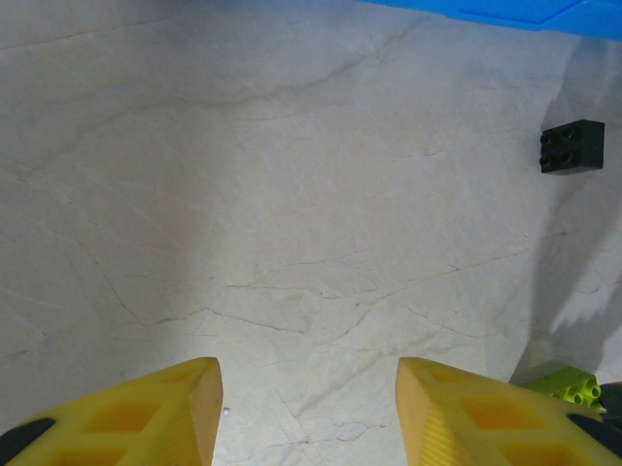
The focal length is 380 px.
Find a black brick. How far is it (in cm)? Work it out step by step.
Location: (571, 146)
Edge pixels: (572, 122), (572, 173)
Apparent span = 173 − 122 = 51 px
Physical span ≈ 3.4 cm
Distance = focal length × physical span / apparent span = 380 × 3.4 / 51 = 25.3 cm
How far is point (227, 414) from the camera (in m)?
0.220
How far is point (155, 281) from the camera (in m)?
0.210
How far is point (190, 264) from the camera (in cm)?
21.5
